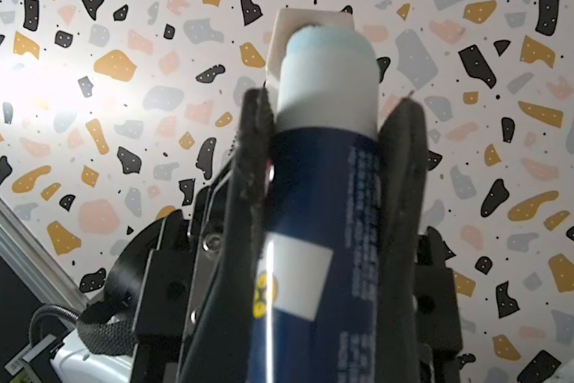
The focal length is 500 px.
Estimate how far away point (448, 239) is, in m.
0.673
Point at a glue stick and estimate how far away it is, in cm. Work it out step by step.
Pixel: (317, 262)
Endpoints: (255, 295), (375, 301)
Apparent span = √((375 - 255)² + (301 - 295)²) = 120 px
Physical span ≈ 2.3 cm
Distance from the camera = focal length × physical span / apparent span = 500 × 2.3 / 120 = 9.6 cm
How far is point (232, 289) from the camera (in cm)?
11.1
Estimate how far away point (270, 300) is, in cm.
9.6
